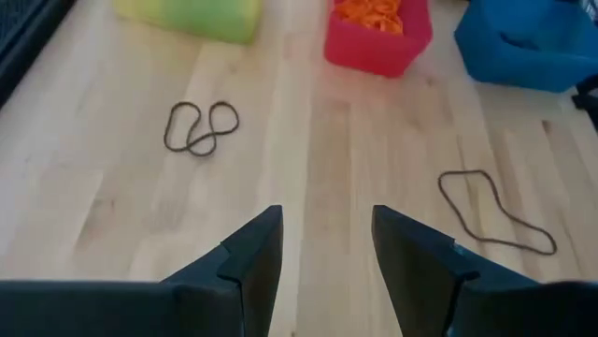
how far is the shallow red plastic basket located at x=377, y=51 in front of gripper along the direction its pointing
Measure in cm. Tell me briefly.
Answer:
Around 30 centimeters to go.
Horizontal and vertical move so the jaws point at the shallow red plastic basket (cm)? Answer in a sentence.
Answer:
Shift 8 centimeters right and 7 centimeters up.
